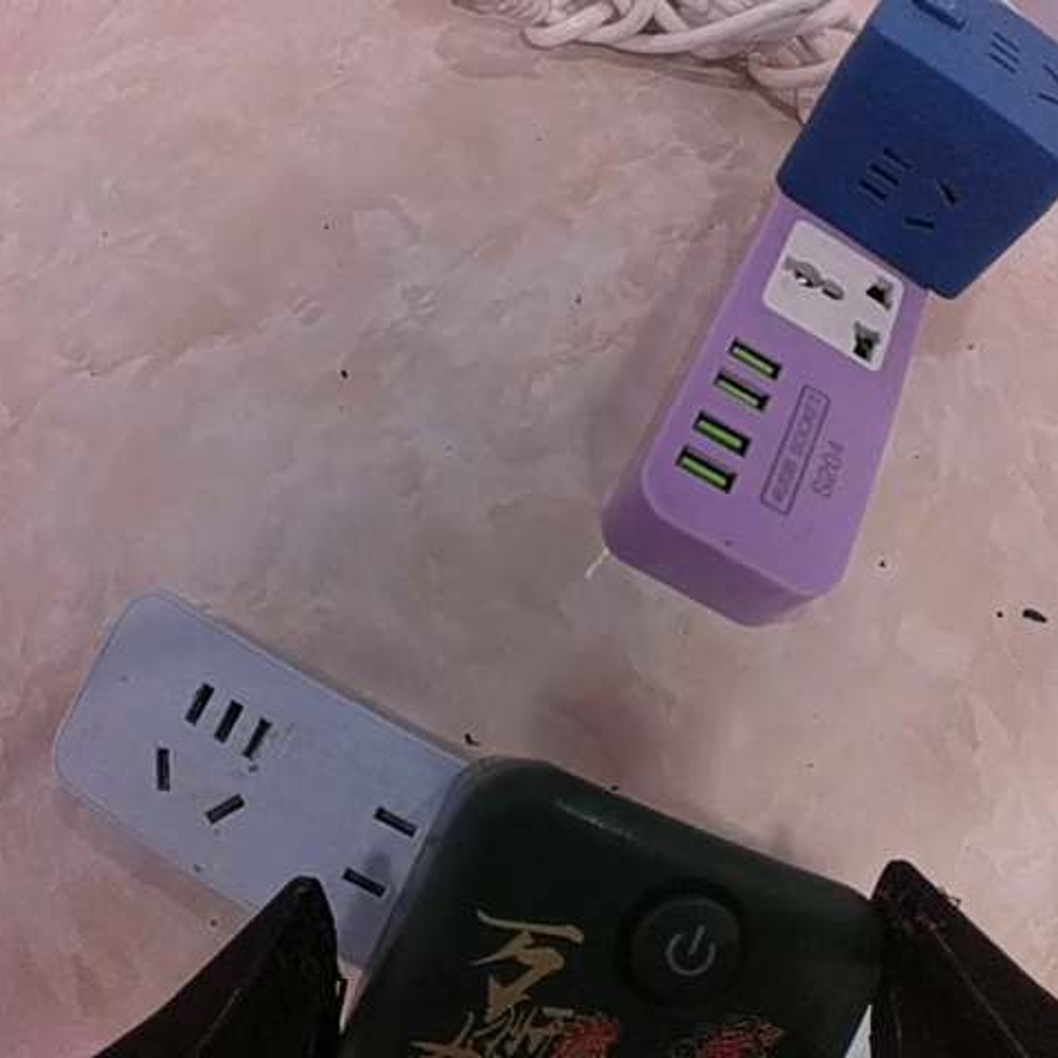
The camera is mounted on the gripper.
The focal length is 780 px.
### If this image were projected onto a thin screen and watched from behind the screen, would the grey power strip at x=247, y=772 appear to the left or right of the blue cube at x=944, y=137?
right

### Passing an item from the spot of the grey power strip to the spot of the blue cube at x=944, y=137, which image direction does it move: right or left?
right

